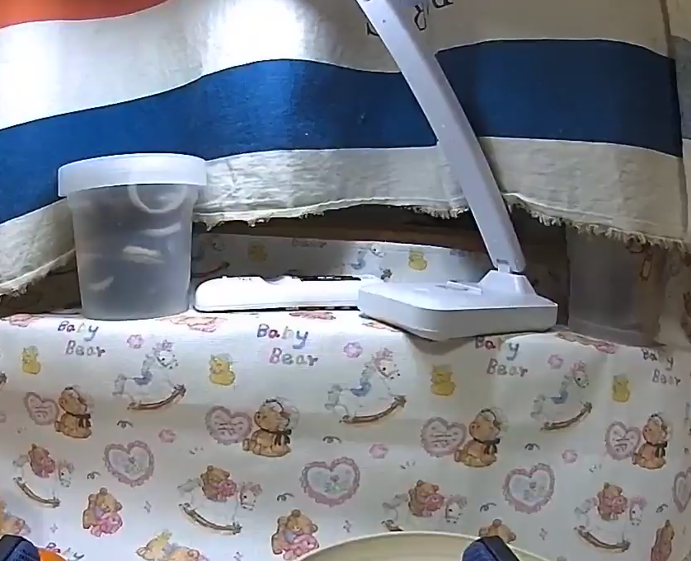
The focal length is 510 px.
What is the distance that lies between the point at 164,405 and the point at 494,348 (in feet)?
0.679

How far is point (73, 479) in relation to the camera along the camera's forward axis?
290 millimetres

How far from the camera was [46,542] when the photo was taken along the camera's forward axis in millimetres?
255

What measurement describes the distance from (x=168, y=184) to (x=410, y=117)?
0.651 ft

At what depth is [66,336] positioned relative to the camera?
0.945 feet

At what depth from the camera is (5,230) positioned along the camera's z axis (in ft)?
0.934

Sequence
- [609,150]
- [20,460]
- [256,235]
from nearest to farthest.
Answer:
[609,150] → [20,460] → [256,235]

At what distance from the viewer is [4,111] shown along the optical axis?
274mm

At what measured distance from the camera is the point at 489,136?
1.036ft

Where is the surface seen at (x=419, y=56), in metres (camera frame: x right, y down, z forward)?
(0.050, -0.140, 0.291)

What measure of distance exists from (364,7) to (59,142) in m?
0.228

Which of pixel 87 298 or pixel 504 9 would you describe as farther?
pixel 87 298

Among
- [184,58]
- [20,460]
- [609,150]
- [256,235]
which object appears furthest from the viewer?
[256,235]

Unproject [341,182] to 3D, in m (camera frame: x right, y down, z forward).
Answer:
(-0.001, -0.074, 0.375)

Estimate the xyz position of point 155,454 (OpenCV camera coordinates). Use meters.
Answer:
(-0.120, 0.109, 0.292)

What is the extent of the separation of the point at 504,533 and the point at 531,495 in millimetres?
30

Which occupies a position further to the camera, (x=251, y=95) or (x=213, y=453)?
(x=251, y=95)

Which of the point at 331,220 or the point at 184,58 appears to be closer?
the point at 184,58

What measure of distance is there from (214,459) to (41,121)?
26.5 centimetres

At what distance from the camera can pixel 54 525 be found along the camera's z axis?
0.272 metres

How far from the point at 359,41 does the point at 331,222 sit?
15.8 cm

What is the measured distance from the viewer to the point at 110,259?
0.302m

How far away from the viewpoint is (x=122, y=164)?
0.289 metres
